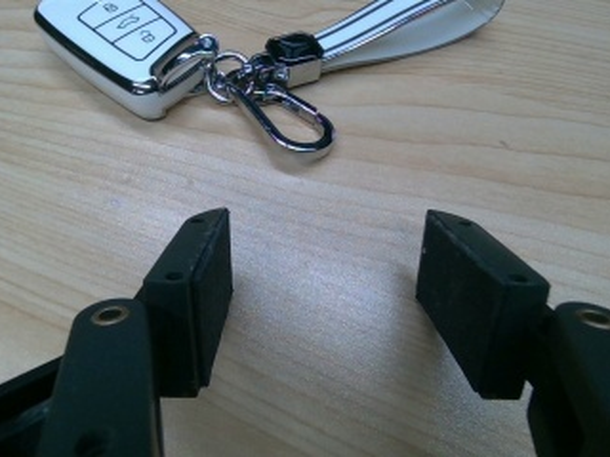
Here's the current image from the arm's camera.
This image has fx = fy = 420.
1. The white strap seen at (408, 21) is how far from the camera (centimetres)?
14.2 cm.
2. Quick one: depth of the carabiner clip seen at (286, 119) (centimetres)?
13.9 cm.
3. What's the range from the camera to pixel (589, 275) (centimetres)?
11.5 cm.
